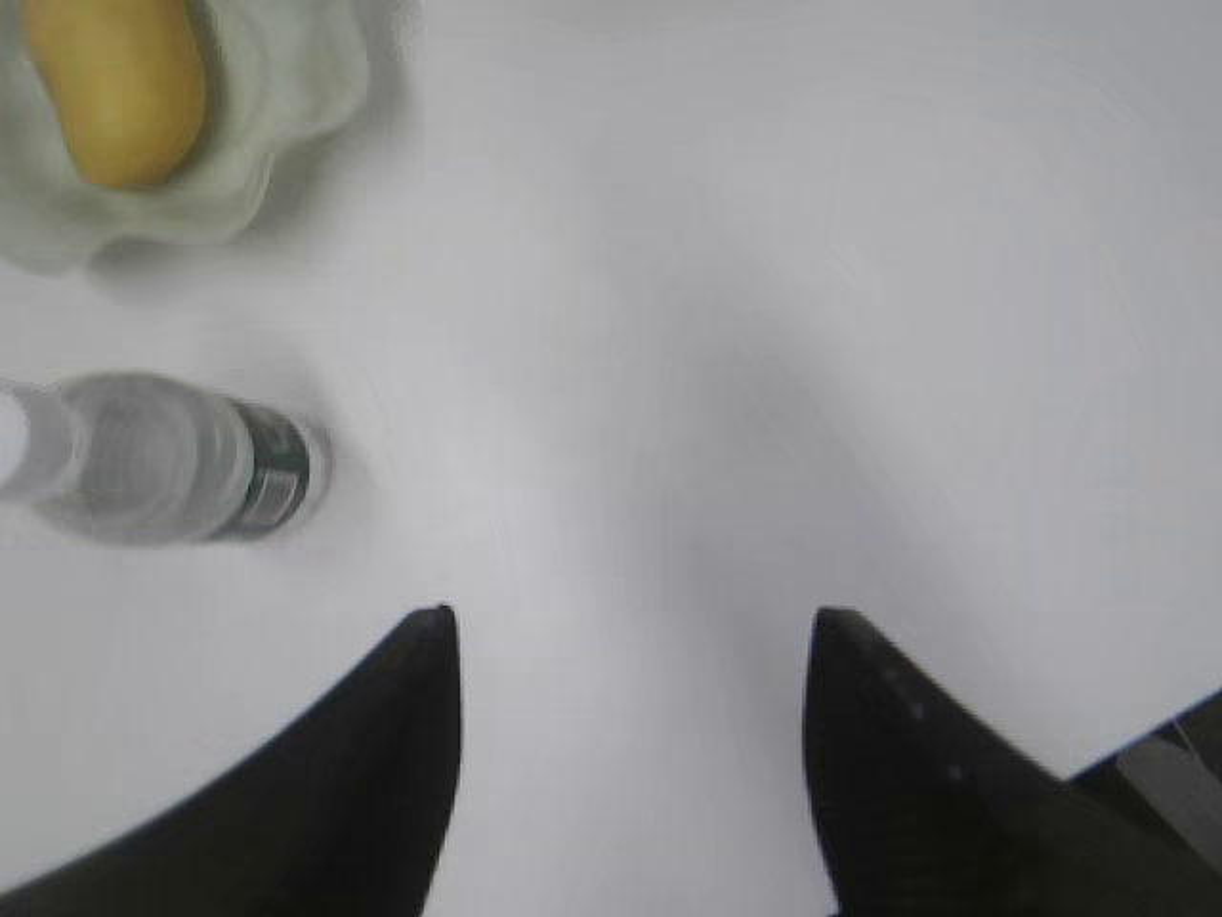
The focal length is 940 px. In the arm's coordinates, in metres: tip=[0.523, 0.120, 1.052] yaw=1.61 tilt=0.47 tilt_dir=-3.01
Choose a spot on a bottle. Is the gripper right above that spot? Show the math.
Bottle: at (121, 457)
Spot straight below the gripper: (650, 571)
Error right in the image ≈ -0.155 m
Error up in the image ≈ 0.038 m
Image right, in the arm's axes = (cos(yaw), sin(yaw)) = (cos(1.61), sin(1.61)) = (-0.039, 0.999)
Image up, in the arm's axes = (-sin(yaw), cos(yaw)) = (-0.999, -0.039)
Move = error right × image right + error up × image up = -0.155 × (-0.039, 0.999) + 0.038 × (-0.999, -0.039) = (-0.032, -0.156) m
Goal = tip + move = (0.523, 0.120) + (-0.032, -0.156) = (0.491, -0.036) m
Length of the move = √((-0.032)² + (-0.156)²) = 0.159 m
Lined up (within 0.02 m)? 0.159 ≥ 0.02, so no
